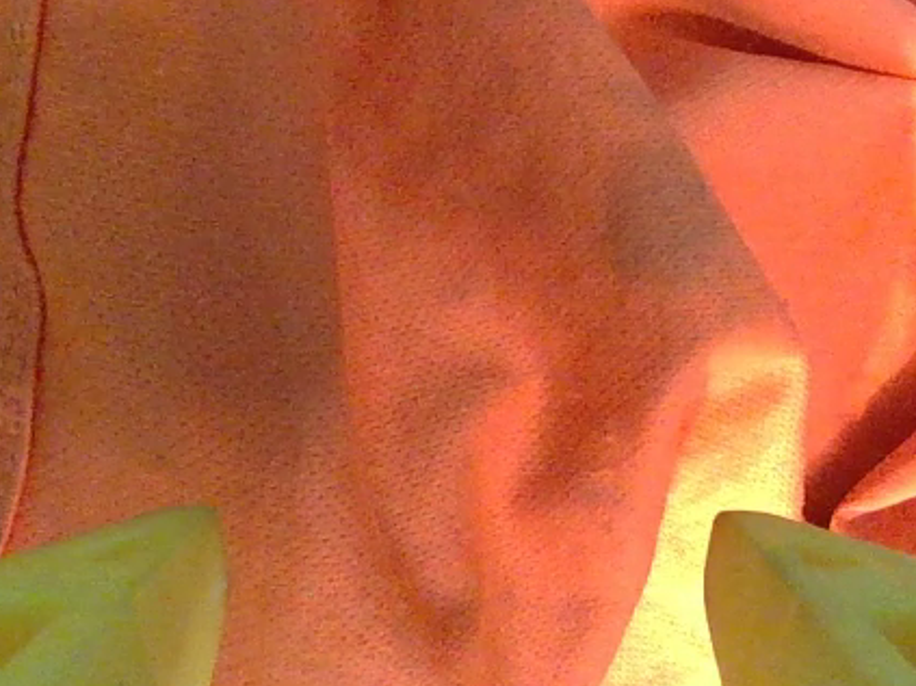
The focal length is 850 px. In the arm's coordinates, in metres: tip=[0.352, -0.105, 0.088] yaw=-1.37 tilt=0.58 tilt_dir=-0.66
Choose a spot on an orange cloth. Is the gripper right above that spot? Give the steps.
Orange cloth: at (503, 154)
Going straight down, the gripper lands at: (325, 421)
Offset right in the picture ≈ 0.033 m
Offset up in the picture ≈ 0.043 m
Picture right, in the arm's axes = (cos(yaw), sin(yaw)) = (cos(-1.37), sin(-1.37)) = (0.199, -0.980)
Picture up, in the arm's axes = (-sin(yaw), cos(yaw)) = (0.980, 0.199)
Move = offset right * picture right + offset up * picture up = 0.033 * (0.199, -0.980) + 0.043 * (0.980, 0.199) = (0.049, -0.024) m
New position = tip + move = (0.352, -0.105) + (0.049, -0.024) = (0.401, -0.129) m
Length of the move = sqrt(0.049^2 + (-0.024)^2) = 0.055 m
Lined up (within 0.02 m)? 0.055 >= 0.02, so no
